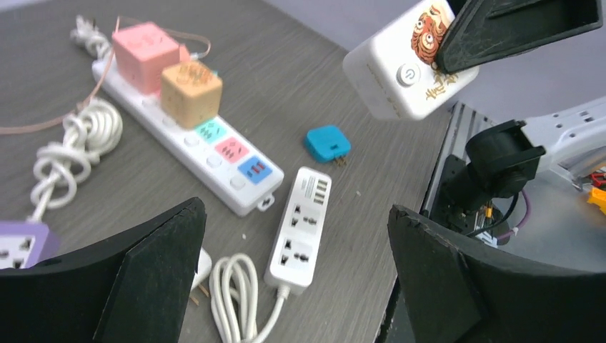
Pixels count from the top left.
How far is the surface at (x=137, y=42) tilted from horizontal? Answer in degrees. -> 2°.
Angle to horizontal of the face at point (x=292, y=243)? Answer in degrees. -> 1°.
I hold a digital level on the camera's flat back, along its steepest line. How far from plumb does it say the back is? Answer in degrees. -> 50°.
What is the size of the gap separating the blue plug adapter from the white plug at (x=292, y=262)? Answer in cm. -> 4.9 centimetres.
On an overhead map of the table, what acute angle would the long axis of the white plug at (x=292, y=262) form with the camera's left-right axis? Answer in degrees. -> 77°.
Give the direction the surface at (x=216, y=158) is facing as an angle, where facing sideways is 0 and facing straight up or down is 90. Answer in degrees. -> 87°.
